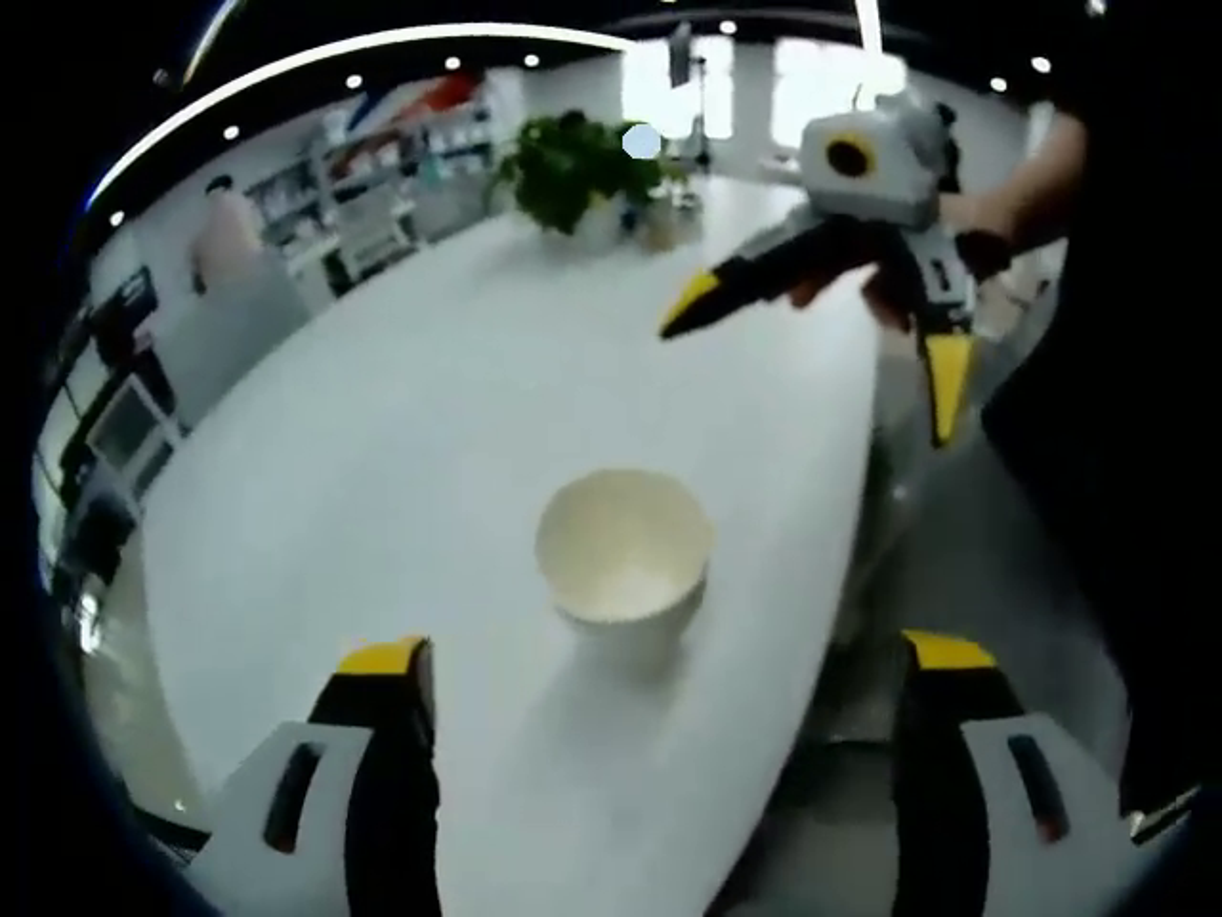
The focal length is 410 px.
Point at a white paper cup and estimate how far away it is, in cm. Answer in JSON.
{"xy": [623, 558], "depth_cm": 16.0}
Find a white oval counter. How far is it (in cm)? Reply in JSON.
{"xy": [382, 459], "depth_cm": 36.1}
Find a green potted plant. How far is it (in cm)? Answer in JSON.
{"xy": [573, 169], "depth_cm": 54.6}
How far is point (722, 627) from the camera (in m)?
0.250
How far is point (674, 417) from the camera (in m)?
0.385
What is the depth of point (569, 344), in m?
0.485
